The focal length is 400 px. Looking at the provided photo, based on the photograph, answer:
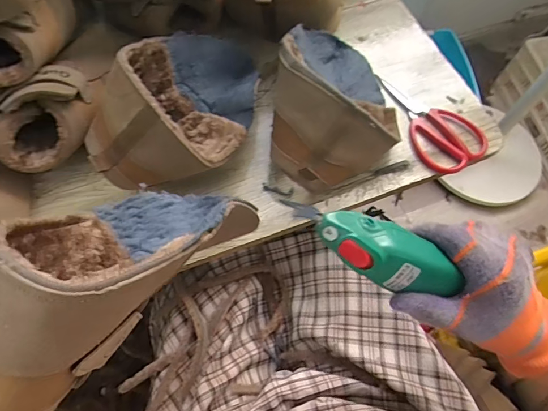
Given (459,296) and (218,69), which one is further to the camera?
(218,69)

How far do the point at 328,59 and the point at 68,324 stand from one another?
53.7cm

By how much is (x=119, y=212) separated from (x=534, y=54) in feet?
4.324

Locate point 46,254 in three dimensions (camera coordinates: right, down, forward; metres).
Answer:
(-0.189, 0.041, 0.332)

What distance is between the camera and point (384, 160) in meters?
0.562

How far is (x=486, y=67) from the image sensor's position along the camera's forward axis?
4.687 feet

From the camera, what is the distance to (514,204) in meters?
1.117

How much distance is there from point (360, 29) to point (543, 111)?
0.797 m

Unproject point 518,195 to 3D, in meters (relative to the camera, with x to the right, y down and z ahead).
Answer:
(0.735, -0.030, 1.204)

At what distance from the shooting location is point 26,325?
0.675 ft

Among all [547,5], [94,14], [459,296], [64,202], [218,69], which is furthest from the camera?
[547,5]

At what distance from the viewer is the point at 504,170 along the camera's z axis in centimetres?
122.8

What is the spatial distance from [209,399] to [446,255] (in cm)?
28.8

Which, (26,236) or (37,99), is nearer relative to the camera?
(26,236)

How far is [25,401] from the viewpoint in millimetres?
220

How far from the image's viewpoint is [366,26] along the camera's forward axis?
681 mm

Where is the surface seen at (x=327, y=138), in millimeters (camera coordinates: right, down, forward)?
(63, -79, 474)

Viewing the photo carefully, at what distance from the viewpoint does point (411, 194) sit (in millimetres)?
1138

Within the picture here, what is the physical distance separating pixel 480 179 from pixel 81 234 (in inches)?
49.59

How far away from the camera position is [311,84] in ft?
1.482

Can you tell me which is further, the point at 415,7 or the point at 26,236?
the point at 415,7

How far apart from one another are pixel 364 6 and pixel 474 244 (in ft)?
1.826

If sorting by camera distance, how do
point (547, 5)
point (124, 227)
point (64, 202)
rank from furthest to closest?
point (547, 5)
point (64, 202)
point (124, 227)
